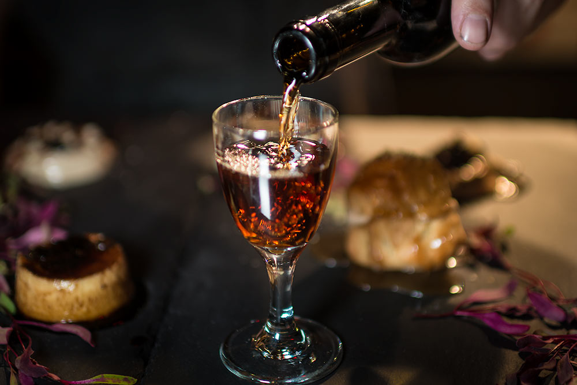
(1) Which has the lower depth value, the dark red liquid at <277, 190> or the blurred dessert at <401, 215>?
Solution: The dark red liquid.
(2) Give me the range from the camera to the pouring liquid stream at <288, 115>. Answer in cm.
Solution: 40.7 centimeters.
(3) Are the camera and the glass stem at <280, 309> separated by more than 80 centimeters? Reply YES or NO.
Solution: NO.
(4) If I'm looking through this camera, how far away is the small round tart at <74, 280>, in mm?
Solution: 434 millimeters.
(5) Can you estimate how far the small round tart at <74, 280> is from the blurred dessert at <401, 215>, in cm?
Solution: 17.6 centimeters.
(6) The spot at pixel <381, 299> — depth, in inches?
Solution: 18.2 inches.
